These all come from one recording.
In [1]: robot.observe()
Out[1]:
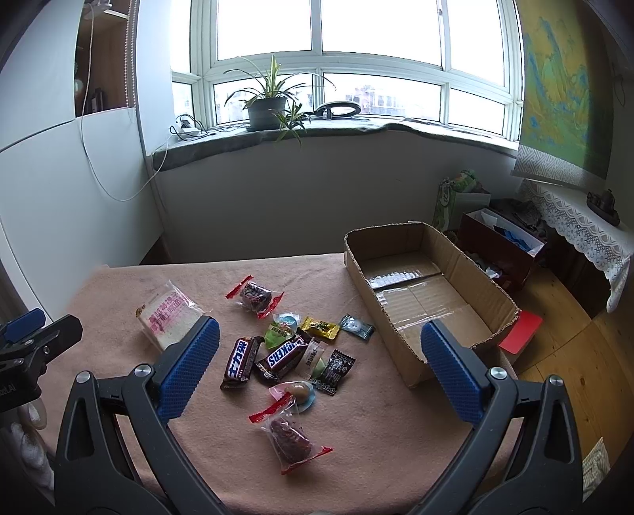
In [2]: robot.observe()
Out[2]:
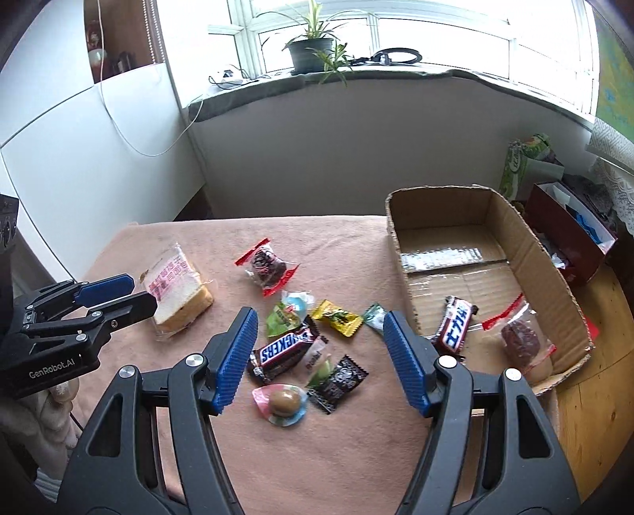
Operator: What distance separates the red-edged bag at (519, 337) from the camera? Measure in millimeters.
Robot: Close to 151 mm.
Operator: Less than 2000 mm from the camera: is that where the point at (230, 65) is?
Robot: Yes.
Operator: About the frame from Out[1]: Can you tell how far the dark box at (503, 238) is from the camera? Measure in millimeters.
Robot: I'd say 597 mm.
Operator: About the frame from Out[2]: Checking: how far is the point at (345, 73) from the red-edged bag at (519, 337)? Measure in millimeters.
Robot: Best guess: 693 mm.
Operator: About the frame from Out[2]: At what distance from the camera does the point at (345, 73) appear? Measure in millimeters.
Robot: The depth is 542 mm.
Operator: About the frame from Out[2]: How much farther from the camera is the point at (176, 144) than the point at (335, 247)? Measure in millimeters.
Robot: My estimate is 358 mm.
